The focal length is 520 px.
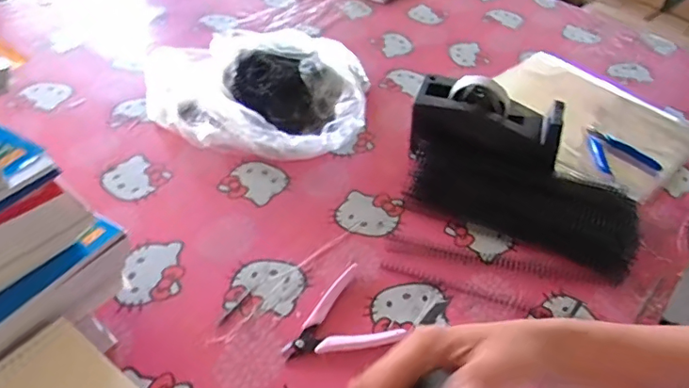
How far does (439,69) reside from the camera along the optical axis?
89.8 cm

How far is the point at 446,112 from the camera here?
0.668m

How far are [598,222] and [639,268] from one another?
0.071m

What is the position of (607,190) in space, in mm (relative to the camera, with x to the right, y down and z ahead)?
(346, -4, 655)

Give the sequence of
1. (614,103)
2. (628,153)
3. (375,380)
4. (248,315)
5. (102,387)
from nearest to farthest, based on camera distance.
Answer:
(375,380) < (102,387) < (248,315) < (628,153) < (614,103)

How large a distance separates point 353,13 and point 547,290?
684mm

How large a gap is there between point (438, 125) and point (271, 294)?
0.963 feet

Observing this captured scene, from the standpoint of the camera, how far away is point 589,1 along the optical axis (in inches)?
76.91

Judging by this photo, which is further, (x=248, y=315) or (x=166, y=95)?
(x=166, y=95)

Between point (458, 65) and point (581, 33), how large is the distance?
289mm

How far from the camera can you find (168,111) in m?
0.758

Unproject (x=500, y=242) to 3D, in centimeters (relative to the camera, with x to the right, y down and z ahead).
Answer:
(19.1, 5.9, 62.6)

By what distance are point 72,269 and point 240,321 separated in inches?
6.46

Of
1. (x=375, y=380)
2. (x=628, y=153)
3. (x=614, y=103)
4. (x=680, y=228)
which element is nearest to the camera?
(x=375, y=380)

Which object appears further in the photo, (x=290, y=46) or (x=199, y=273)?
(x=290, y=46)

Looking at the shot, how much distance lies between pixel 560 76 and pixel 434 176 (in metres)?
0.357

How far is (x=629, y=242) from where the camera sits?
1.991 ft

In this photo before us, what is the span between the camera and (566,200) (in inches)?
24.71

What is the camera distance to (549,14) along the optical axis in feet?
3.349

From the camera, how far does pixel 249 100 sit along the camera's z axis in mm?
762

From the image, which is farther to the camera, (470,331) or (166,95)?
(166,95)

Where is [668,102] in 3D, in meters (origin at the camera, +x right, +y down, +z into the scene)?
(0.533, -0.151, 0.803)

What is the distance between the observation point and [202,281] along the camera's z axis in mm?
603
